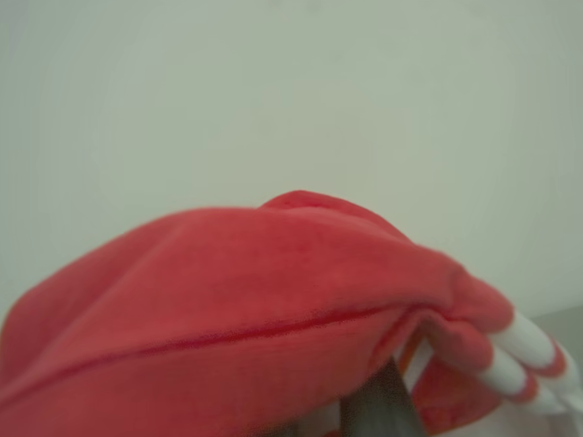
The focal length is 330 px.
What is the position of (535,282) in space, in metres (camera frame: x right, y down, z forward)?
(0.532, 0.137, 0.633)

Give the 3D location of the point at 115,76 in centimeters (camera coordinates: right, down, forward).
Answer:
(-26.4, -21.3, 53.4)

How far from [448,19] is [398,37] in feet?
0.34

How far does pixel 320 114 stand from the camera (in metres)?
0.57

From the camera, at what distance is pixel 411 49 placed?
1.867 ft

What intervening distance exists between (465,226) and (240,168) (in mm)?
447

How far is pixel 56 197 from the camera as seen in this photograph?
54.8cm

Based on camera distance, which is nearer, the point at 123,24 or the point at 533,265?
the point at 123,24

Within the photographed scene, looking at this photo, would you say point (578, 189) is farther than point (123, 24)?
Yes

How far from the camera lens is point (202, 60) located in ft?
1.78

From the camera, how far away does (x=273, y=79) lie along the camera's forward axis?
557 millimetres

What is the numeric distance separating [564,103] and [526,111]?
10.0 cm

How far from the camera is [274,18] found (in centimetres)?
54.1

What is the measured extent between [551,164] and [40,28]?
911 mm

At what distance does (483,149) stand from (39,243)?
794 mm

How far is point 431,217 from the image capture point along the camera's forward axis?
0.61 meters

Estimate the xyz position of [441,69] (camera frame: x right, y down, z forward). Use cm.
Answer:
(27.3, -27.4, 57.9)

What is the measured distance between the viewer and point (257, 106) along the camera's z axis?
561 mm

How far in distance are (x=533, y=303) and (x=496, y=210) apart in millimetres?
235

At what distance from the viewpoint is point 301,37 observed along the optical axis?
551mm
